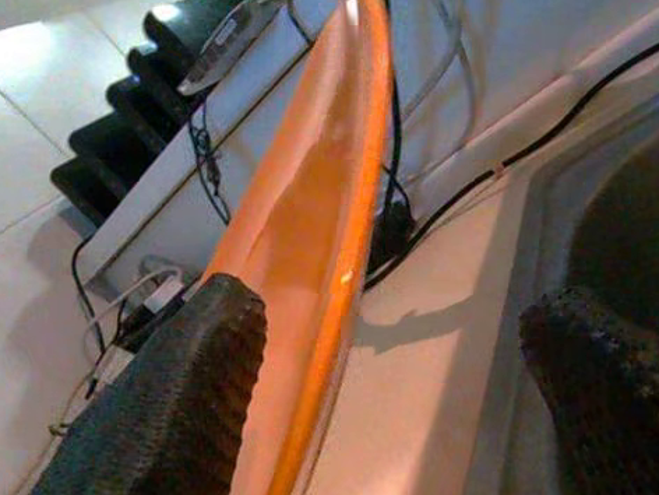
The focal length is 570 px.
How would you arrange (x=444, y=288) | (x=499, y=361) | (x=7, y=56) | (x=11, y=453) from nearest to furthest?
(x=499, y=361) < (x=444, y=288) < (x=11, y=453) < (x=7, y=56)

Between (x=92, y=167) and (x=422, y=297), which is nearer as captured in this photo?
(x=422, y=297)

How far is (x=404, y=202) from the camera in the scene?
549 mm

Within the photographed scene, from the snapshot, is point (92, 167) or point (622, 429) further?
point (92, 167)

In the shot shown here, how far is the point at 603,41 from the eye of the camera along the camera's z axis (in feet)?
1.398

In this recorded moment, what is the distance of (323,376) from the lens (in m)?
0.080

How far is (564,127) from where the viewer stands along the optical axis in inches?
18.16

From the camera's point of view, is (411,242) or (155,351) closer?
(155,351)

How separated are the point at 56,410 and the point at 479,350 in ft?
2.148

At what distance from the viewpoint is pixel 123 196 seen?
0.773m

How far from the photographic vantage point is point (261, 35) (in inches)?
20.23

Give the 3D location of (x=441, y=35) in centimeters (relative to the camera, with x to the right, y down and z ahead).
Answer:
(9.3, -17.4, 46.1)

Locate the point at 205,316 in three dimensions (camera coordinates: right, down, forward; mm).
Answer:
(-19, 11, 87)

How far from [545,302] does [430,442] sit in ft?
0.626

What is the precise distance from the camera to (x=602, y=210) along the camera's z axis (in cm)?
34.9

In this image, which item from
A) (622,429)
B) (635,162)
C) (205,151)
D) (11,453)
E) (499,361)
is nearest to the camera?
(622,429)

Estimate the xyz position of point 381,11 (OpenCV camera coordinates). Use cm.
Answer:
(1.3, -5.7, 13.7)

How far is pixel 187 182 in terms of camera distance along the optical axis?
0.661 meters

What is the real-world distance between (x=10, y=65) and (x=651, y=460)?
3.562 feet

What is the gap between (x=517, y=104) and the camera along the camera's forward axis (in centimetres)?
47.9

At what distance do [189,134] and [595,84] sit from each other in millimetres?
397

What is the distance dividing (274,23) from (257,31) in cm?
1.7

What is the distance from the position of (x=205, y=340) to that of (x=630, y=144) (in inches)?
14.54
